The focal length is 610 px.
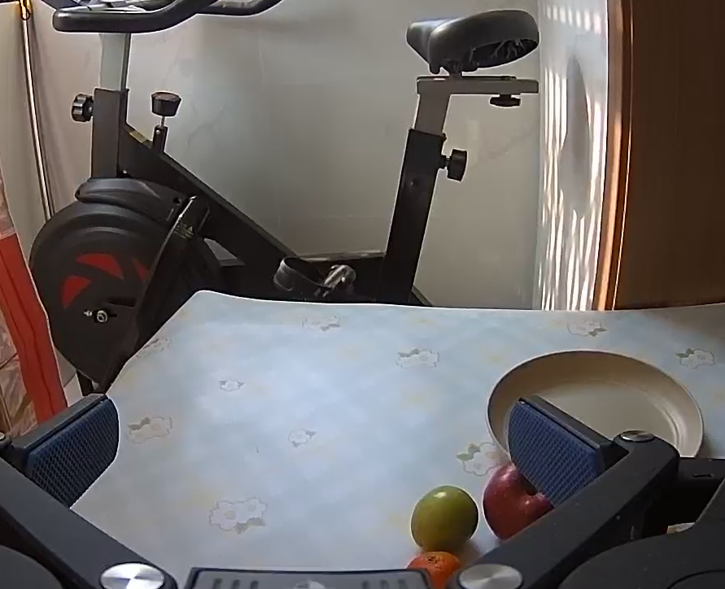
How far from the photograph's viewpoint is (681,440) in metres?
0.462

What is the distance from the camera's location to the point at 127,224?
1.092m

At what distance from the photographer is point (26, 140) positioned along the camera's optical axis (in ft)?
4.132

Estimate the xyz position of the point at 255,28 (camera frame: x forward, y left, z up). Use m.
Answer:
(1.188, 0.220, 0.564)

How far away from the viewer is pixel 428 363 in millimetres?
628

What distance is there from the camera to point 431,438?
20.49 inches

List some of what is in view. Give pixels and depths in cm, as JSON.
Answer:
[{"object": "green fruit", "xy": [445, 517], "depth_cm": 39.2}, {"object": "flowered table", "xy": [323, 399], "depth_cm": 58.2}, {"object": "plate", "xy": [640, 390], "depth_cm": 53.3}, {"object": "red apple", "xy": [510, 500], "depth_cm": 38.3}]

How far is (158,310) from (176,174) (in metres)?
0.279

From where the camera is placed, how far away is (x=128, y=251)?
111.9 centimetres

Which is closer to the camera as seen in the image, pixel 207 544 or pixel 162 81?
pixel 207 544

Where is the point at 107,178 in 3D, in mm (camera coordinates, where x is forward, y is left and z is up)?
(1077, 486, 219)

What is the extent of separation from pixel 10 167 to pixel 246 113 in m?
0.568

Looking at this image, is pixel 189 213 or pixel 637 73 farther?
pixel 189 213

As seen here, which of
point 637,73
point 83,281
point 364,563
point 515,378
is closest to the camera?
point 364,563

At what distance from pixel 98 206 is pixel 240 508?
2.710 ft

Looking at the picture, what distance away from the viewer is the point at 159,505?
1.489 ft

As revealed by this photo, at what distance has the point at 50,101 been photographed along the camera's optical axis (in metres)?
1.278

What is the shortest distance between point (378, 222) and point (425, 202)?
0.336 metres
